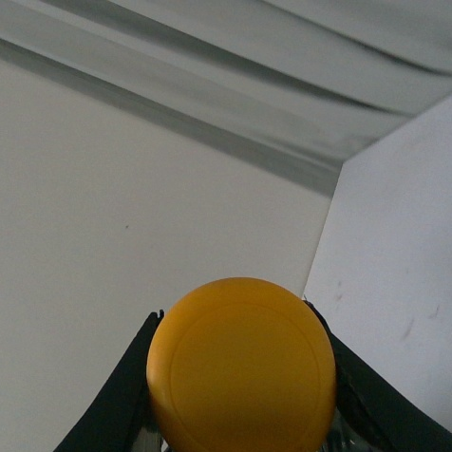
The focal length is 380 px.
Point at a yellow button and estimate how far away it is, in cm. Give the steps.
Location: (240, 366)
Endpoints: (147, 367), (334, 367)
Span in the image = 334 − 147 = 187 px
Physical span ≈ 3.6 cm
Depth = focal length × physical span ÷ span in the image = 380 × 3.6 ÷ 187 = 7.3 cm
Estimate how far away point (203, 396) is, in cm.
6.9
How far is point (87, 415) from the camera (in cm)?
6.5
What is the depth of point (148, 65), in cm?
68.0
